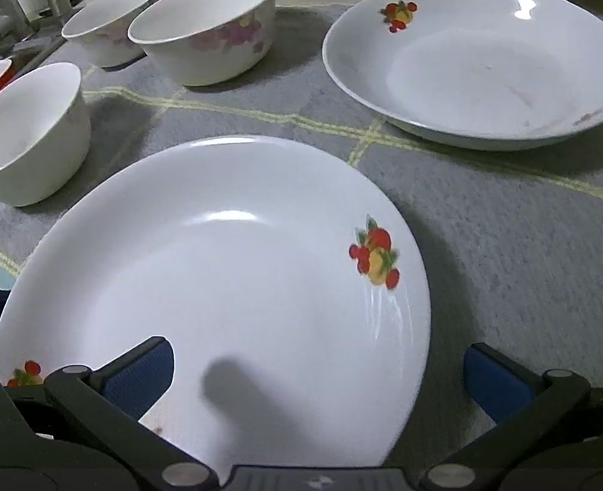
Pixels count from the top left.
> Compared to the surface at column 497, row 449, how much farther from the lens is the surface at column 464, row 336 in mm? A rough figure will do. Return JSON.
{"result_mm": 95}
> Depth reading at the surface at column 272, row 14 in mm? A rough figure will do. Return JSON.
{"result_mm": 276}
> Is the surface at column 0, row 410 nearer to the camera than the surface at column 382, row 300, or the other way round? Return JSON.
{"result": "surface at column 0, row 410"}
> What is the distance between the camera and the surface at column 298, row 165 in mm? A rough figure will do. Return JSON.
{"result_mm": 181}
